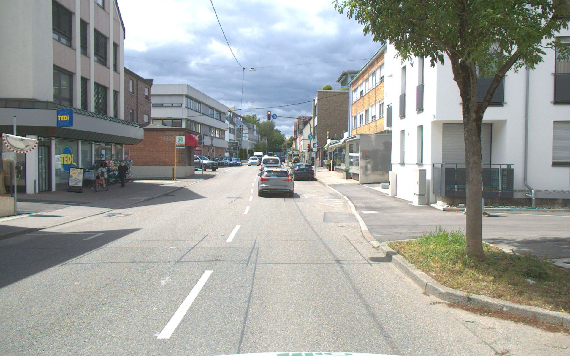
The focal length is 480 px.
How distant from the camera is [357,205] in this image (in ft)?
64.0

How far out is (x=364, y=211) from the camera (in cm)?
1774

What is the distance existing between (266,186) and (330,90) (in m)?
50.9

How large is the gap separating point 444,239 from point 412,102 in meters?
13.6

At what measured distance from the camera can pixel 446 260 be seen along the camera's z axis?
7.51m

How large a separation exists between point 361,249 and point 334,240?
1.40 metres

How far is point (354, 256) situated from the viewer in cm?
880

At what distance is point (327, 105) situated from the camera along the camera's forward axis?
72.0 m

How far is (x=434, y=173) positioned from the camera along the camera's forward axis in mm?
19117

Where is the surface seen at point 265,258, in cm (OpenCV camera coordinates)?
(-43, 141, 847)

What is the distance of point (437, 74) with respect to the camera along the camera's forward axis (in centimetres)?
1839

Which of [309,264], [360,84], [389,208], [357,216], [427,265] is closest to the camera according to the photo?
[427,265]

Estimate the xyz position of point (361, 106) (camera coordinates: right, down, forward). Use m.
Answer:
(7.37, -6.71, 49.47)

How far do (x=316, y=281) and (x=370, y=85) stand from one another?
3978cm

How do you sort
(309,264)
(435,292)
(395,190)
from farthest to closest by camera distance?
(395,190) → (309,264) → (435,292)

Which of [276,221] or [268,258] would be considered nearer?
[268,258]

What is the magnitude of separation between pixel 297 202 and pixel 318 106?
5167 cm

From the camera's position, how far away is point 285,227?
12.9 m

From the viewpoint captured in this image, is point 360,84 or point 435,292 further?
point 360,84

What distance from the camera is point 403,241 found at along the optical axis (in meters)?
9.82

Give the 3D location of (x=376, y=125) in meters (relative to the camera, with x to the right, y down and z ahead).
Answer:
(7.51, -4.12, 41.39)

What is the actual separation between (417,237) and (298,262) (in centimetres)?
297

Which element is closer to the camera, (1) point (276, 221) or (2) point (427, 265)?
(2) point (427, 265)
